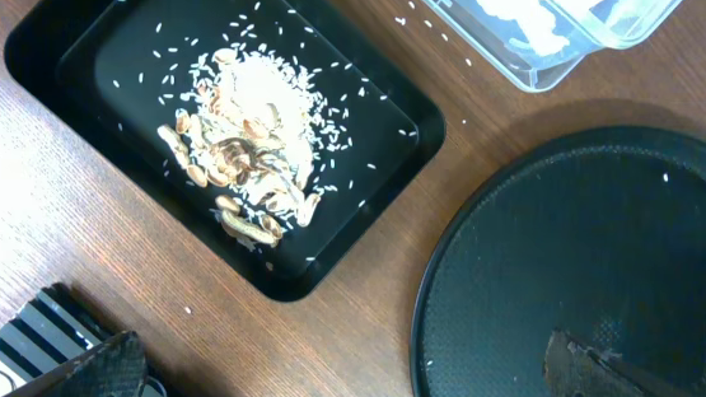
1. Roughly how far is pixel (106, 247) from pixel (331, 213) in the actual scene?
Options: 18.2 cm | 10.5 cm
18.2 cm
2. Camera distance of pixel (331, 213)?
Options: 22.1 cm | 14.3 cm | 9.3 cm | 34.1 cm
34.1 cm
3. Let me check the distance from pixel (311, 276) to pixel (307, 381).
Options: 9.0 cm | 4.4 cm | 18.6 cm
9.0 cm
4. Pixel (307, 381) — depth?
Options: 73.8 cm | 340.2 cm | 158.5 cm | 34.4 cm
34.4 cm
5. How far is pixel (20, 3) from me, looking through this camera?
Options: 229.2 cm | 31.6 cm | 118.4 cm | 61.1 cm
31.6 cm
